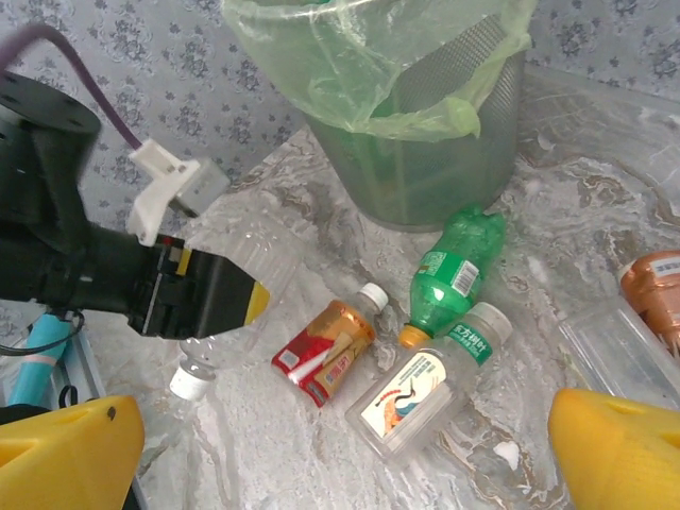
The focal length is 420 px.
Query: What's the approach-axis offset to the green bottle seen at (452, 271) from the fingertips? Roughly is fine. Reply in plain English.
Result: Looks like 27 cm.
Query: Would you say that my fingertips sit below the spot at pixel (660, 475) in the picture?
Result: No.
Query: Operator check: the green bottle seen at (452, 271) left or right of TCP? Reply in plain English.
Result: For the green bottle seen at (452, 271), it's right.
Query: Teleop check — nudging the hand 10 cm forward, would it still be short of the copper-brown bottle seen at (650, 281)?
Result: Yes
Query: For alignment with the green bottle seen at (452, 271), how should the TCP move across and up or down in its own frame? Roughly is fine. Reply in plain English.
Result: To center the green bottle seen at (452, 271) on the tool axis, the gripper moves 10 cm to the right and 10 cm down.
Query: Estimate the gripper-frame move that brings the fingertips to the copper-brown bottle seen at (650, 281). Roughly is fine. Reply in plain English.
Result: The gripper should go 24 cm to the right, 8 cm down and 21 cm forward.
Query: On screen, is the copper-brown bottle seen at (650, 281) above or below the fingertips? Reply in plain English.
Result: In the image, the copper-brown bottle seen at (650, 281) is above the fingertips.
